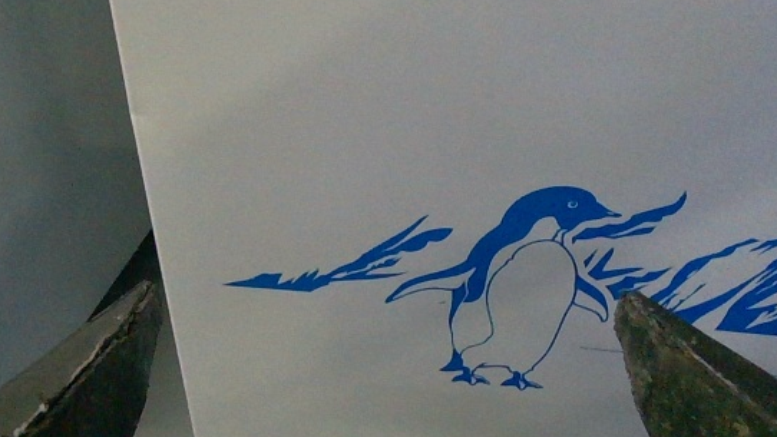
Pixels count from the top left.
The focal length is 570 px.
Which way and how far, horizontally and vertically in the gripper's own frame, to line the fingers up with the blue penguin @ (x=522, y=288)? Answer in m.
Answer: 0.078 meters right and 0.105 meters down
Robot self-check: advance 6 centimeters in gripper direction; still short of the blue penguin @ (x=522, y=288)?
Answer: yes
